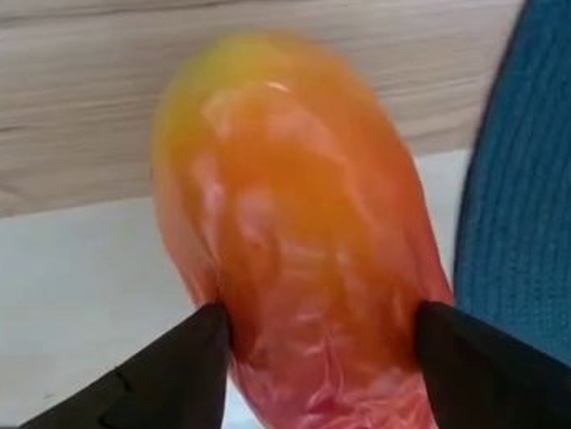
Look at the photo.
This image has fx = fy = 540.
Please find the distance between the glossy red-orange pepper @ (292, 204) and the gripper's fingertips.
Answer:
approx 2.7 cm
